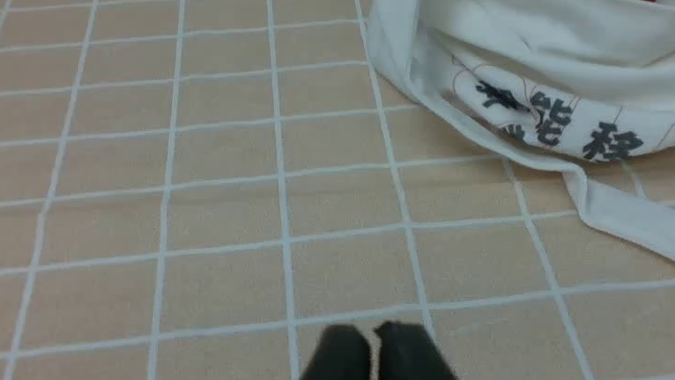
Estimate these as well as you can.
**How far are the point at (673, 332) and the spot at (576, 56) from each other? Answer in a sentence.**
From the point at (673, 332) to the spot at (576, 56) it is 10.7 centimetres.

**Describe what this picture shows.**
A crumpled white cloth item with dark printed characters lies at the upper right of a beige surface with a pale grid pattern, while two dark gripper tips show at the bottom.

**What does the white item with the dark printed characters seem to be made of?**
It seems to be made of soft fabric.

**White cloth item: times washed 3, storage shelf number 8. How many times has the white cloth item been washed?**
3 times

**For this image, is the camera closer to the point at (673, 332) or not, when compared with the point at (394, 187)? Write 1 for yes and 0 for no.**
1

**From this vantage point, how far off is the point at (536, 255)? Answer in a sentence.**
In camera coordinates, the point at (536, 255) has a depth of 31.4 centimetres.

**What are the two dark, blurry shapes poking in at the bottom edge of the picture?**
the gripper's fingertips

